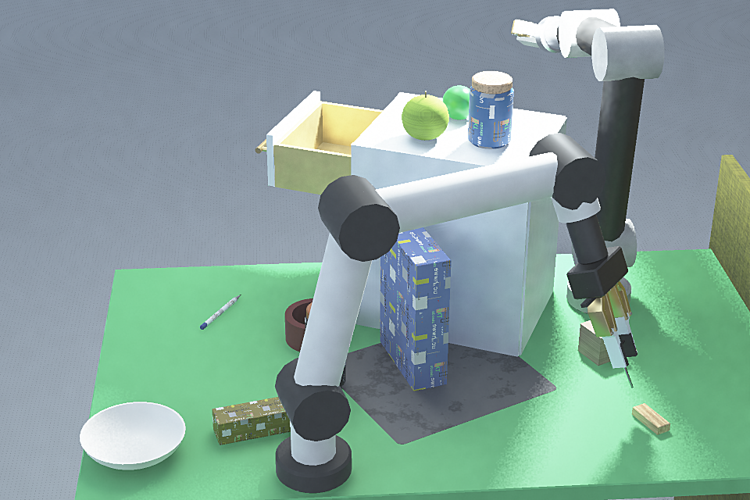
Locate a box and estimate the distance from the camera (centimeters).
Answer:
[416,308], 209.6 centimeters

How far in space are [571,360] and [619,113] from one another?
41.2cm

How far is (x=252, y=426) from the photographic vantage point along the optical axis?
204.6 centimetres

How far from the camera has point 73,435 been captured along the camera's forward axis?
3.195 m

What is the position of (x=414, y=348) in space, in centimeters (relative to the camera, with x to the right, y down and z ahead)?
(6.2, 15.5, 213.2)

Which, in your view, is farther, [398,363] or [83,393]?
[83,393]

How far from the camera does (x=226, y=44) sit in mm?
5502

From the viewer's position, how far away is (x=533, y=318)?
2.317 meters

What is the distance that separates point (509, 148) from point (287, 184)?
0.382 m

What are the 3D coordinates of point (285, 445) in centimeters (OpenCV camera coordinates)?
(-13.0, 28.5, 198.6)

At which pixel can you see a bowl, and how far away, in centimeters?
[133, 435], 205.7 centimeters

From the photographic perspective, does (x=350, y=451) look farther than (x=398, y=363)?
No

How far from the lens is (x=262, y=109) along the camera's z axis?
491.6cm

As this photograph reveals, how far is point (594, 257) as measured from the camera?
203.0 cm

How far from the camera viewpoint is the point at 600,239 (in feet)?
6.663

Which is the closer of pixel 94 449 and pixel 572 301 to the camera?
pixel 94 449

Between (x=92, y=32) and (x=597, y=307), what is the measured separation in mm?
4010

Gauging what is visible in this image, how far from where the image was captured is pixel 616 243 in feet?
7.630

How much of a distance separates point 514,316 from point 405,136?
0.344m
